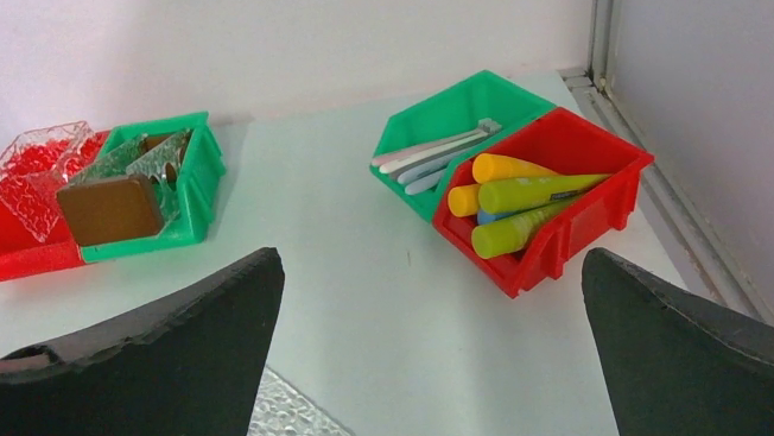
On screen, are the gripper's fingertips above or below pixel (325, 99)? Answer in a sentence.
In the 2D image, the gripper's fingertips are below pixel (325, 99).
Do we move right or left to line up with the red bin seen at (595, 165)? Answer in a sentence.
To line up with the red bin seen at (595, 165), the gripper must shift right.
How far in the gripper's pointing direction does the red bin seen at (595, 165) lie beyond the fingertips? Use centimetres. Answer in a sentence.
Ignoring sideways offset, the red bin seen at (595, 165) is ahead of the fingertips along the tool axis by 26.3 cm.
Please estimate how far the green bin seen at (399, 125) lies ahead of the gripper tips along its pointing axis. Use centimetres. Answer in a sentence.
The along-axis distance from the fingertips to the green bin seen at (399, 125) works out to 34.6 cm.
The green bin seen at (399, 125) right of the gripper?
No
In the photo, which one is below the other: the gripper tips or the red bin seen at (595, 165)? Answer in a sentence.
In the photo, the gripper tips are below the red bin seen at (595, 165).
